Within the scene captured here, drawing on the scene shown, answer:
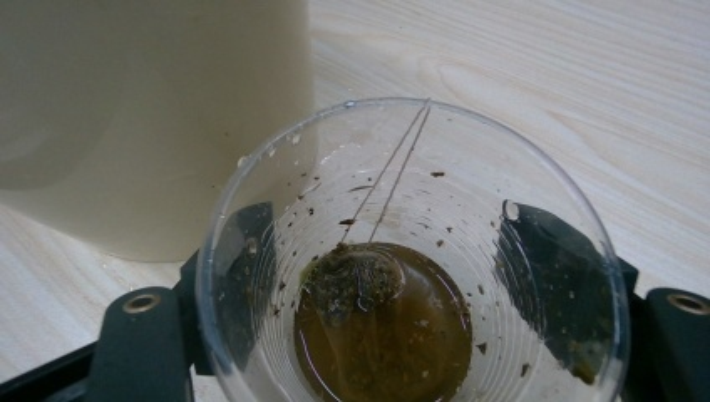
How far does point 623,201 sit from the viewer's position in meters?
0.176

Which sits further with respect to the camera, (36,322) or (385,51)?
(385,51)

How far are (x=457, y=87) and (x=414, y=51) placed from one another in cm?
4.1

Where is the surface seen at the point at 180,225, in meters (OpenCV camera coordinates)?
(-0.062, 0.009, 0.129)

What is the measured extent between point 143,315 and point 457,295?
0.345 ft

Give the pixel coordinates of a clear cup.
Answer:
(411, 258)

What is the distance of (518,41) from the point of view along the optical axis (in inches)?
9.37

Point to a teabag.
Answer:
[352, 280]

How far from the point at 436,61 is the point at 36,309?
0.239 m

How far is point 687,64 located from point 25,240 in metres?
0.379

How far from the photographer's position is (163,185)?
0.397 ft

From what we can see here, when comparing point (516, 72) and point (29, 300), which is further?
point (516, 72)

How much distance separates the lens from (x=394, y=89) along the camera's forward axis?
21.4cm

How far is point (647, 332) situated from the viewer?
0.207ft

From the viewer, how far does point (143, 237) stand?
133mm

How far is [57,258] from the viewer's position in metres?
0.160

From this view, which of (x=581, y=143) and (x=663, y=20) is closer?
(x=581, y=143)

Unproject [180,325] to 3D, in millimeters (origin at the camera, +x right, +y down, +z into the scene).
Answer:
(-30, 21, 62)

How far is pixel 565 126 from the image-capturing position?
20.0 centimetres
